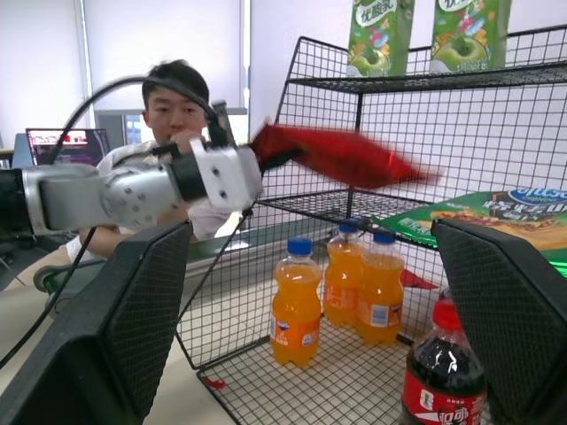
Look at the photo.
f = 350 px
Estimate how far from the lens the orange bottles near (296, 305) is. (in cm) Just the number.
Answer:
41.3
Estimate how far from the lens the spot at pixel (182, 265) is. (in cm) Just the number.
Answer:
9.4
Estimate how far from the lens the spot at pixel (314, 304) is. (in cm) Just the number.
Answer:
42.0
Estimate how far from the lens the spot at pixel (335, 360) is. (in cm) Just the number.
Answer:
44.1
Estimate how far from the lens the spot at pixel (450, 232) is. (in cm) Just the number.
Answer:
9.4
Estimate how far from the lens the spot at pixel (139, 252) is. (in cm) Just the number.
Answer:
7.2
